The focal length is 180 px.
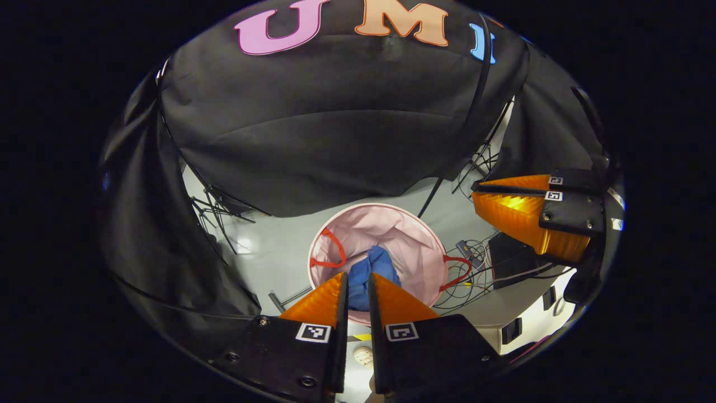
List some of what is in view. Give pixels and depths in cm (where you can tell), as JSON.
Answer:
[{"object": "round pink hamper", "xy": [417, 246]}, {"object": "grey floor", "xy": [269, 263], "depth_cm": 74.8}, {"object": "blue clothes", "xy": [361, 281]}, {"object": "black cloth wall", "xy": [335, 140], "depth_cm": 54.2}]

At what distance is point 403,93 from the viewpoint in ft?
1.49

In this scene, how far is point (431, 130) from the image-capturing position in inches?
23.02

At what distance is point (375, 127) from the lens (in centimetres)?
54.0

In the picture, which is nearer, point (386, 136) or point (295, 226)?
point (386, 136)

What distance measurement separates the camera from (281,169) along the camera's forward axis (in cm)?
57.7

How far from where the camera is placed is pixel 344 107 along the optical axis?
46.1 cm

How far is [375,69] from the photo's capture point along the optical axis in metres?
0.38

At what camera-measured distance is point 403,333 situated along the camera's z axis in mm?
61

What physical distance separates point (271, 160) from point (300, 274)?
57.5cm

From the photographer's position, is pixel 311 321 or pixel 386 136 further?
pixel 386 136

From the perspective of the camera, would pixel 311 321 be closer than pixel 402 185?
Yes

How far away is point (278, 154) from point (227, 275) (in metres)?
0.58

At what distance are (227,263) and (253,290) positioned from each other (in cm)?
22.1

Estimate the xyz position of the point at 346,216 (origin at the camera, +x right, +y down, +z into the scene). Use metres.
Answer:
(-0.029, 0.035, 0.444)

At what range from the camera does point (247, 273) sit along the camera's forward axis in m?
0.70

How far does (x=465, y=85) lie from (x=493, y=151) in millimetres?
487

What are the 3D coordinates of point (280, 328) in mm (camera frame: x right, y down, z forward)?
(-38, 68, 60)
